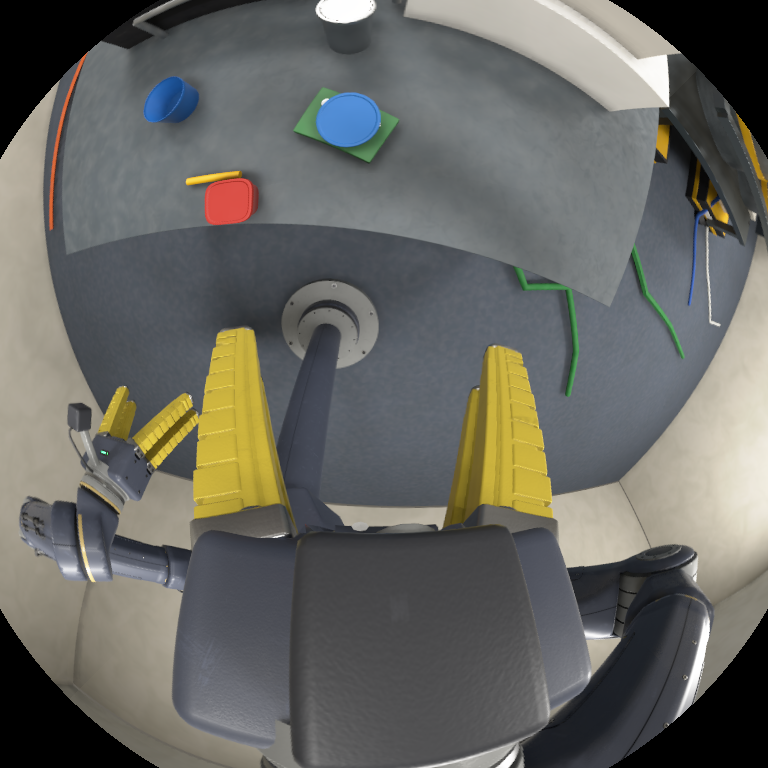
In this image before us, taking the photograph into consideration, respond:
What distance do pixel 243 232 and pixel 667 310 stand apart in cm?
331.0

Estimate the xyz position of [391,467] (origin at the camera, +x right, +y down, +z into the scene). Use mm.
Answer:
(67, 750, 2332)

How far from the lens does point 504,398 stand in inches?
3.91

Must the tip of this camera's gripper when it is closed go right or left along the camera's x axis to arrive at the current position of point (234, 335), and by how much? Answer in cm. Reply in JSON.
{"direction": "left", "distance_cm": 6.5}

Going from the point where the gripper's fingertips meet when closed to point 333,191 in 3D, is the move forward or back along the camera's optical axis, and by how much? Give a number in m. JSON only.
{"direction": "forward", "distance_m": 0.235}

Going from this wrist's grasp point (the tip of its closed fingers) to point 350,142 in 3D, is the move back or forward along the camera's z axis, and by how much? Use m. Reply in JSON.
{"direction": "forward", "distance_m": 0.161}

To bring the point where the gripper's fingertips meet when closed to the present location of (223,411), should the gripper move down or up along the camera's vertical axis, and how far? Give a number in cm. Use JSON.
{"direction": "down", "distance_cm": 1.9}

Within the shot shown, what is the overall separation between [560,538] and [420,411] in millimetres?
2949

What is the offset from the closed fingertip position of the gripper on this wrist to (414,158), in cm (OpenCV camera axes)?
(6.0, -38.2, 20.2)

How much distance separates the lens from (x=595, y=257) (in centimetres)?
45.0

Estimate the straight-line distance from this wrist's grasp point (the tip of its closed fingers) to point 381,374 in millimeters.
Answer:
1543

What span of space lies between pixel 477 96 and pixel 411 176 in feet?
0.74

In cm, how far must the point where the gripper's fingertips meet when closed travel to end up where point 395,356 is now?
147.5

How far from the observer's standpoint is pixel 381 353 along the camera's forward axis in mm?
1593

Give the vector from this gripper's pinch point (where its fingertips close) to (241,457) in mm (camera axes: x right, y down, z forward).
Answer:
(-32, 30, -82)

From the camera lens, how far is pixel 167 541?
1.84 m

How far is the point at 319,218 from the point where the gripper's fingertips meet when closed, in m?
0.41

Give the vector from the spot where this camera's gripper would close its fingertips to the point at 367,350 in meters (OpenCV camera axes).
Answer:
(-0.087, -0.181, 1.375)

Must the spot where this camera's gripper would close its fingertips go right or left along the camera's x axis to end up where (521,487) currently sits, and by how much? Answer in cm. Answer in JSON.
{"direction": "right", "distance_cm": 4.7}

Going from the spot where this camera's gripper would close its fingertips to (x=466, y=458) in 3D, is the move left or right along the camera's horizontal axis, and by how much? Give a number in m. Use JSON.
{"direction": "right", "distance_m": 0.044}
